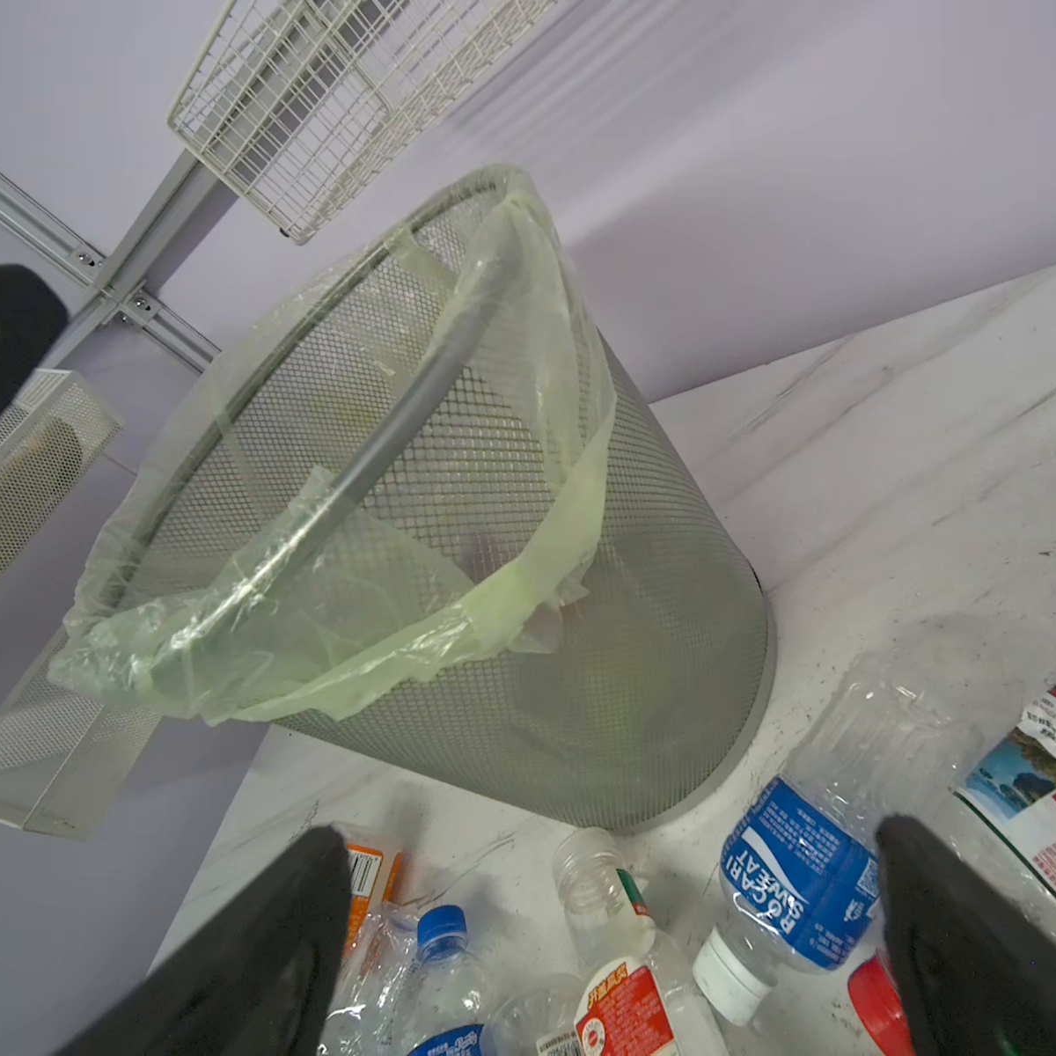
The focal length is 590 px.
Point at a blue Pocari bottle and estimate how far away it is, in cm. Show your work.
Pixel: (799, 860)
Edges: (711, 1002), (929, 702)
Apparent span = √((929 − 711)² + (1002 − 702)²) = 371 px
Actual span ≈ 17.1 cm
Depth = focal length × actual span ÷ apparent span = 590 × 17.1 ÷ 371 = 27.2 cm
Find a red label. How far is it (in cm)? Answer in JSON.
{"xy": [623, 1024], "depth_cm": 25.5}
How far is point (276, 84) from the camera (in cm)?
44.7
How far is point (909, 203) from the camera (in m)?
0.426
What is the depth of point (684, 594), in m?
0.285
